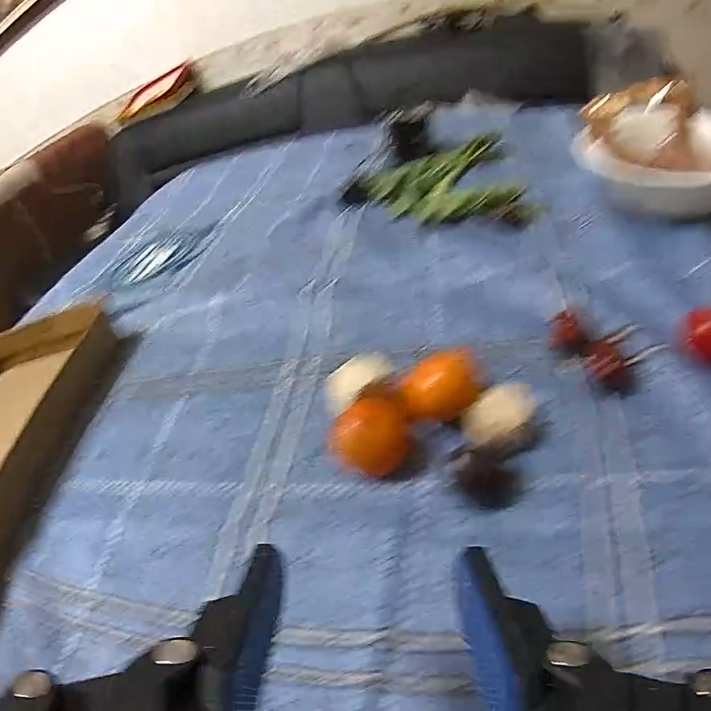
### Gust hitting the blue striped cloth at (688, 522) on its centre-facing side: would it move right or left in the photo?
right

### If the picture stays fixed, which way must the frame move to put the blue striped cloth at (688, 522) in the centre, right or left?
right

